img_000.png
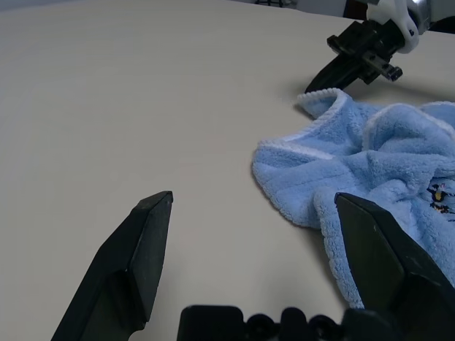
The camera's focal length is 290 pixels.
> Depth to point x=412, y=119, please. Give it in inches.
9 in.
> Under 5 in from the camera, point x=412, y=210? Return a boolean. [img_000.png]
False
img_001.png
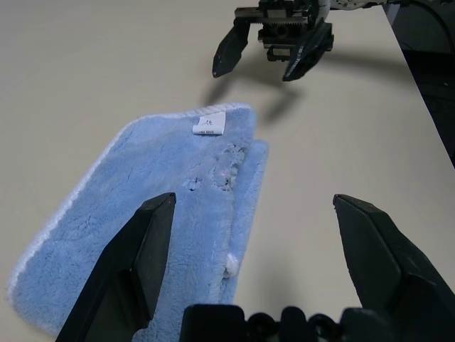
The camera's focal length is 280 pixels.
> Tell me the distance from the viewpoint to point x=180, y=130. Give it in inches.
That's 10 in.
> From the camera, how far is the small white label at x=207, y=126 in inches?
Roughly 10 in from the viewpoint.
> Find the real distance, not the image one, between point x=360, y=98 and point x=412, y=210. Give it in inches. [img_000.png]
That's roughly 9 in.
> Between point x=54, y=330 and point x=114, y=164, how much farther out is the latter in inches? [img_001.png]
Approximately 3 in.
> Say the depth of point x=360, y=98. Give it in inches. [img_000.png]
I'd estimate 15 in.
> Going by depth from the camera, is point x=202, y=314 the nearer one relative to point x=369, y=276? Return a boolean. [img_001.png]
True
